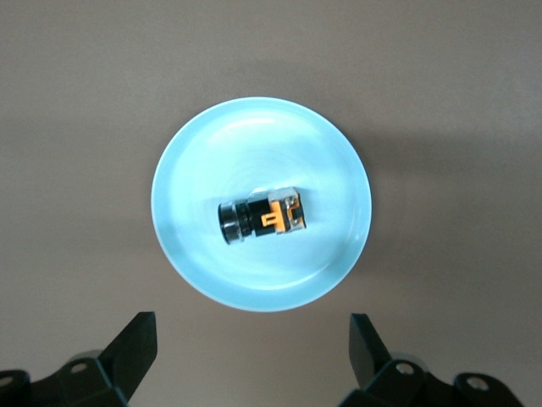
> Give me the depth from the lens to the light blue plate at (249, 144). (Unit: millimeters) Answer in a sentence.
Measured from the camera, the light blue plate at (249, 144) is 273 mm away.
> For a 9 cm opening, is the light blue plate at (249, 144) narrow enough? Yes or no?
no
